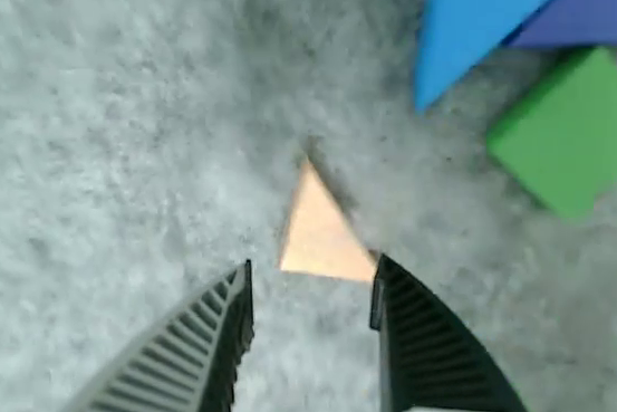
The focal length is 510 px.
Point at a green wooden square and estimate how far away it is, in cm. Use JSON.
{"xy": [576, 131], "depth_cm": 13.1}
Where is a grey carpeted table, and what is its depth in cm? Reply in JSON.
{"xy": [96, 109], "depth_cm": 12.8}
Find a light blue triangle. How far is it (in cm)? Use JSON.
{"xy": [470, 20], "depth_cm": 11.8}
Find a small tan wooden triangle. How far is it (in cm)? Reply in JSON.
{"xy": [319, 237], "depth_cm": 14.7}
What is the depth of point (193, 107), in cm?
13.0
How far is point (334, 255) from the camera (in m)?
0.150
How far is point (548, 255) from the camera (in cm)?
15.9
